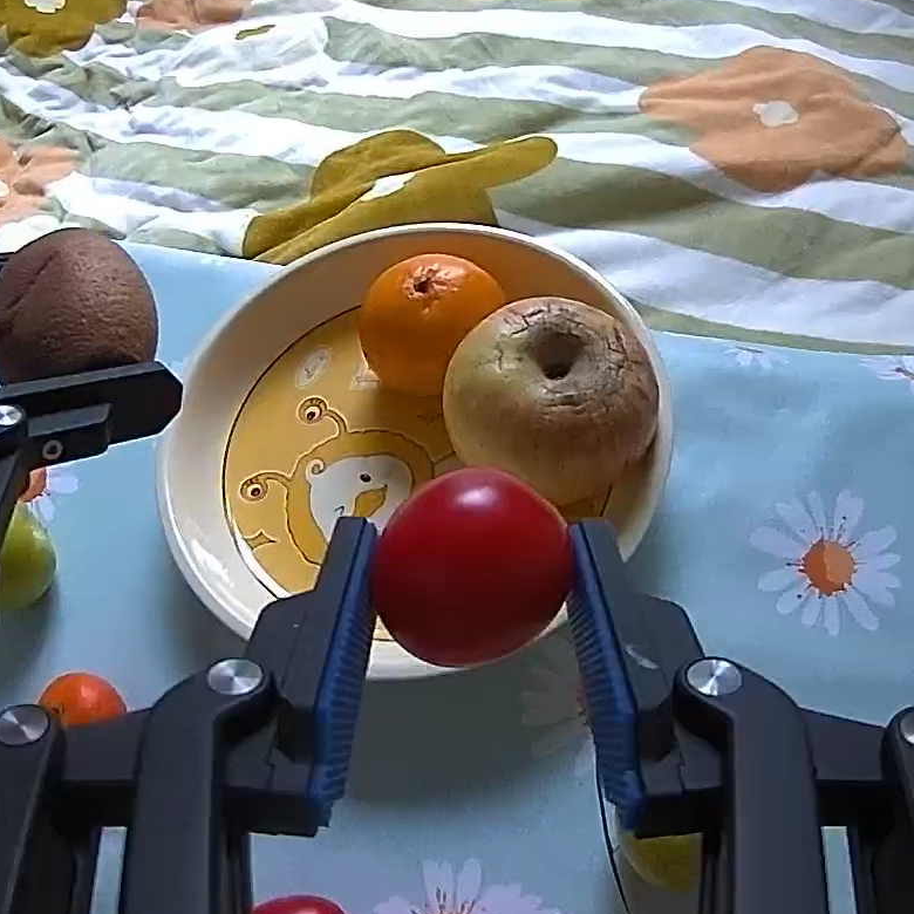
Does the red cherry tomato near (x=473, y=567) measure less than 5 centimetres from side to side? Yes
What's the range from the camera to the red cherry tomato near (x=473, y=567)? 10 centimetres
